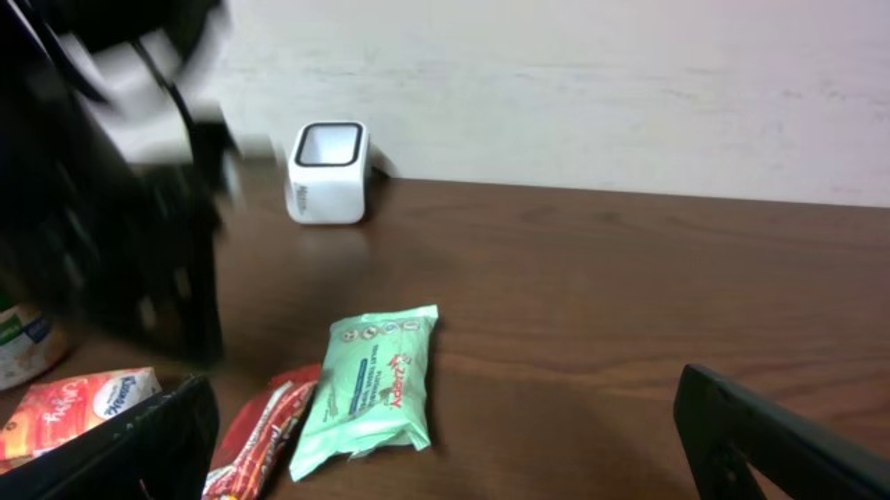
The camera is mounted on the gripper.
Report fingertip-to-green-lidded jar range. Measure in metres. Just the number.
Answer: 0.36
